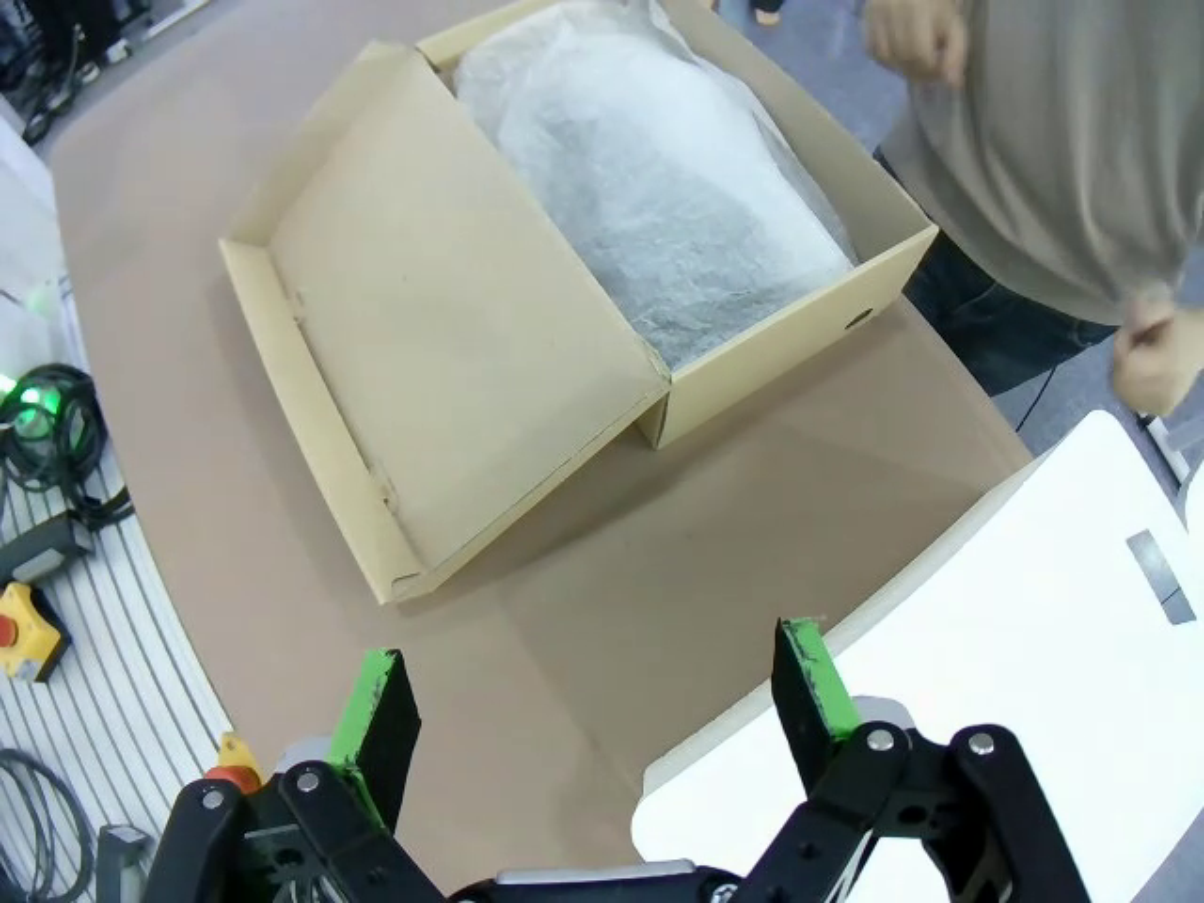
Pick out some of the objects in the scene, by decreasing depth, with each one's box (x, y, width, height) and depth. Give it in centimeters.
1. coiled black cable: [0, 363, 134, 168]; 56.1 cm
2. black power adapter: [0, 512, 94, 73]; 53.7 cm
3. open cardboard box: [222, 0, 713, 602]; 41.6 cm
4. white plastic-wrapped package: [455, 0, 397, 369]; 41.3 cm
5. white board: [632, 412, 572, 491]; 40.8 cm

